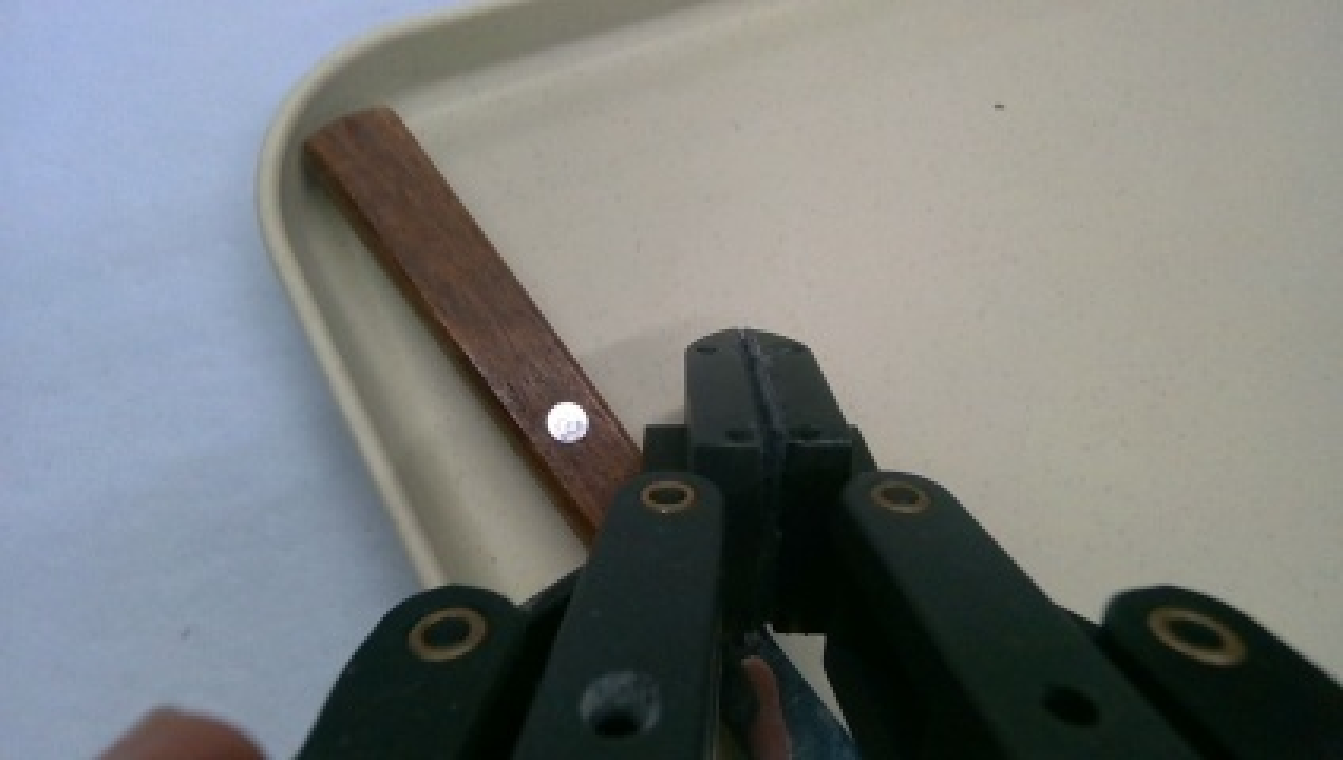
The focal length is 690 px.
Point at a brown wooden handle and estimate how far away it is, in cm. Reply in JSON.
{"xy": [416, 229], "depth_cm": 10.3}
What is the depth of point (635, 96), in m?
0.134
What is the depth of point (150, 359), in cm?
10.4
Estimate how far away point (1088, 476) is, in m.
0.125
